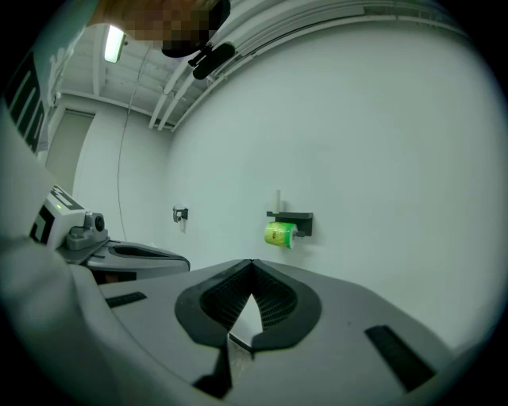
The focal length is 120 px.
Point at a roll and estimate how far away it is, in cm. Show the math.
Pixel: (279, 235)
Edges: (264, 230), (294, 236)
Size in pixels = √((294 - 264)² + (236 - 230)²) = 31 px
Real size ≈ 11.2 cm
Depth = focal length × real size / size in pixels = 120 × 11.2 / 31 = 43.4 cm
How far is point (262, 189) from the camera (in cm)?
61.7
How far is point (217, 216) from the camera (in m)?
0.830
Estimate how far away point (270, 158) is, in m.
0.600
